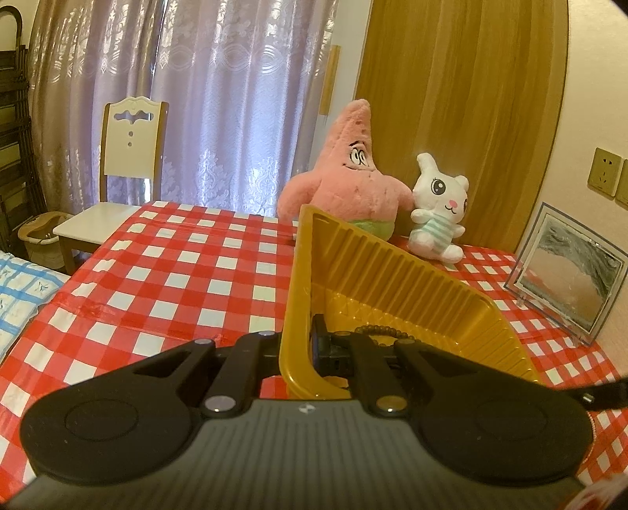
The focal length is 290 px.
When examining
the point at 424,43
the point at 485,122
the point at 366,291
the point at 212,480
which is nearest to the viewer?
the point at 212,480

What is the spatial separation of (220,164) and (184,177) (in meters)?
0.193

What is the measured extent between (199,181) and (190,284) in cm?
111.9

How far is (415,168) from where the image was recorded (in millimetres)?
505

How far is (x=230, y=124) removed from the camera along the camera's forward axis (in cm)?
121.9

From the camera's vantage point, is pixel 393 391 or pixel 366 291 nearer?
pixel 393 391

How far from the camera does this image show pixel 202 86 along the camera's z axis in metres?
1.114

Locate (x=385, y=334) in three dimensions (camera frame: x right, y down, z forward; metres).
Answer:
(0.072, 0.079, 0.254)

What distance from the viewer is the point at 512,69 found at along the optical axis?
0.402 meters

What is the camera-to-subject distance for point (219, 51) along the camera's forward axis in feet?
3.416

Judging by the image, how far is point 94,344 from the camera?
211 millimetres

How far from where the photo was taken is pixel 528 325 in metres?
0.355

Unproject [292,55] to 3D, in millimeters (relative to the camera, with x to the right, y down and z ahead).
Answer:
(-65, -840, 1081)

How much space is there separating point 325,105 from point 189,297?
718 mm

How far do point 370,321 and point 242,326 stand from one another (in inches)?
5.01

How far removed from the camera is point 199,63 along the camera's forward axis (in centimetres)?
106.4

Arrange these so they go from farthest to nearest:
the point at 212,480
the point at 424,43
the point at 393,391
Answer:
1. the point at 424,43
2. the point at 393,391
3. the point at 212,480

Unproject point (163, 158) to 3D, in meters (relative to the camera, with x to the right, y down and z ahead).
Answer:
(-0.686, -0.431, 1.240)

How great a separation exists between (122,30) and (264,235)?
1.406 m

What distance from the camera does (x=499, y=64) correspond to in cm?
40.0

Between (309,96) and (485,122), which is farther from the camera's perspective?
(309,96)

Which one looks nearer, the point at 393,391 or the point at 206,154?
the point at 393,391

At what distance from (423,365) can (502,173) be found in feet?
2.025
